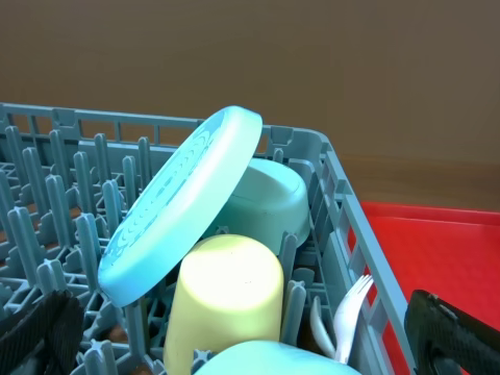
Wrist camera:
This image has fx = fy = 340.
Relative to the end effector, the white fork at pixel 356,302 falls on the right.
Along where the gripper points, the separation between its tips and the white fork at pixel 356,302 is 9.8 cm.
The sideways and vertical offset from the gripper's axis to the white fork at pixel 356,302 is 7.6 cm right and 9.5 cm down.
